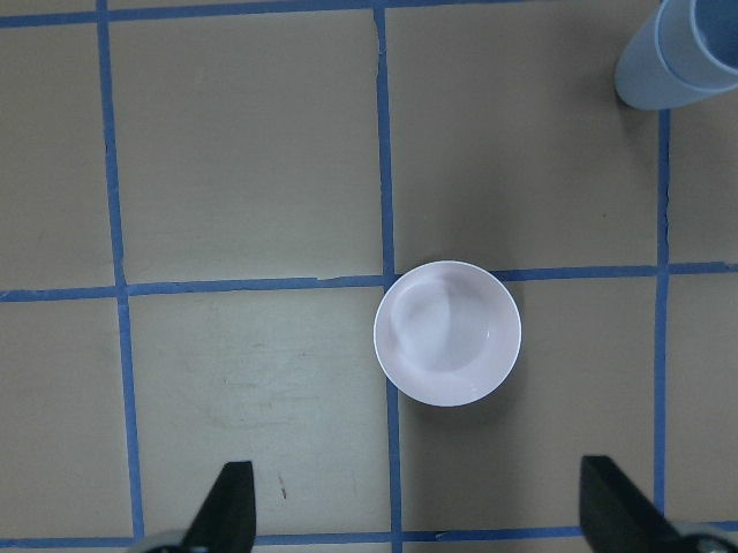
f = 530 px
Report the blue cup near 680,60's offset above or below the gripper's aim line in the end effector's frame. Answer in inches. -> 7.0 in up
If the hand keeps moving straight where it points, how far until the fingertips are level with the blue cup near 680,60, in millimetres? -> 211 mm
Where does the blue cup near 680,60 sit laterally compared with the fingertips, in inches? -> 7.4 in right
